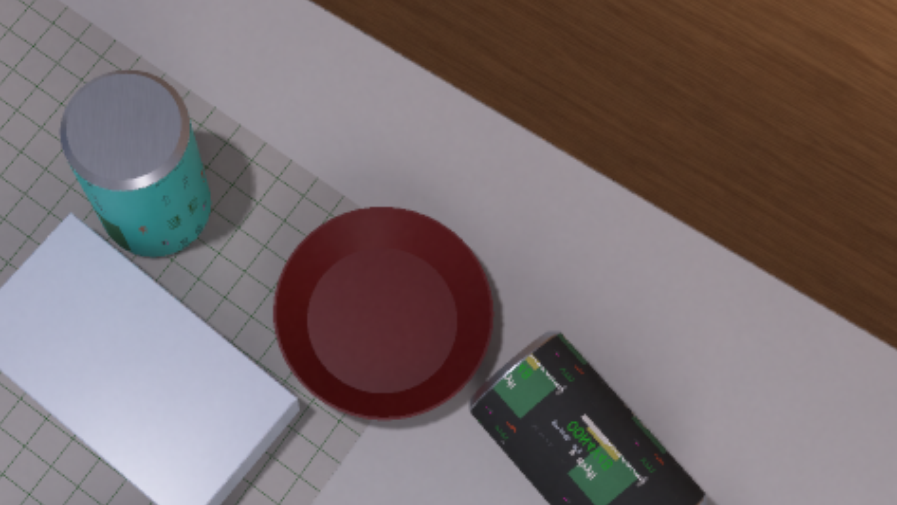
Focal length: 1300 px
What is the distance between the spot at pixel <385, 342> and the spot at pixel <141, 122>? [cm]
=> about 19 cm
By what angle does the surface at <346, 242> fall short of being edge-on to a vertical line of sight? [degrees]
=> about 43°
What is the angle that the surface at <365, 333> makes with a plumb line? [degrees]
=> about 90°
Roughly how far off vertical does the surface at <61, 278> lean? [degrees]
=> about 90°
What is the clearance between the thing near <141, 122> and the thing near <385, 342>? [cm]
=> about 6 cm
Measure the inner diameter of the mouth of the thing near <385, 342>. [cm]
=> about 12 cm
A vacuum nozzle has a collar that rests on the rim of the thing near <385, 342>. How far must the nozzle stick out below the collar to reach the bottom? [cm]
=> about 2 cm
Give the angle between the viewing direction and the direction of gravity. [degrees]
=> about 18°
